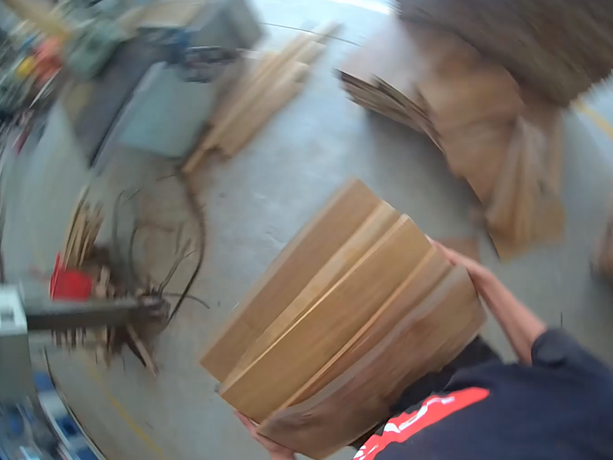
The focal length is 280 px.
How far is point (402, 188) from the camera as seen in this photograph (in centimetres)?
142.3

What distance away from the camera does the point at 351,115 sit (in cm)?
145.3

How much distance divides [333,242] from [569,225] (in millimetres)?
1347

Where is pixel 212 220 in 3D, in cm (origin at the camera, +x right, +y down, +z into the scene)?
(-56.6, -5.3, 160.6)

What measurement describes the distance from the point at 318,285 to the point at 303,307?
4.6 cm

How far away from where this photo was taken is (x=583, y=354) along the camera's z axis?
0.522 feet

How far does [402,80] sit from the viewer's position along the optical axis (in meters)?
0.980

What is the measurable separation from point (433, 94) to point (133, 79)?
1.234 metres

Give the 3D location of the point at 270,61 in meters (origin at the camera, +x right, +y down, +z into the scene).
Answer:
(-0.272, -1.069, 1.553)

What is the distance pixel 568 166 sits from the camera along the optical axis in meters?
0.873

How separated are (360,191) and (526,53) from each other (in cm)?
114.4

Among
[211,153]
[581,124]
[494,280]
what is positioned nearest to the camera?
[494,280]

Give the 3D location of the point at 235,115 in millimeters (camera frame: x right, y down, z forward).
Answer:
(-465, -694, 1592)

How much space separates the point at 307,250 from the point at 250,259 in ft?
3.534

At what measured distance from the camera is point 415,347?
448 mm

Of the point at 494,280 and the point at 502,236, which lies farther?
the point at 502,236

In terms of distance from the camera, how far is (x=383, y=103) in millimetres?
1112

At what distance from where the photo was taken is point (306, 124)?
1.521 meters

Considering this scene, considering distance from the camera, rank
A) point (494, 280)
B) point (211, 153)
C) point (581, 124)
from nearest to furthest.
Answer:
point (494, 280) → point (581, 124) → point (211, 153)

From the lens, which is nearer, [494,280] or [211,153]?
[494,280]

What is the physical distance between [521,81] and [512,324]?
1153 mm

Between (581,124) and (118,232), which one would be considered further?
(118,232)

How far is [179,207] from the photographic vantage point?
1.684 metres
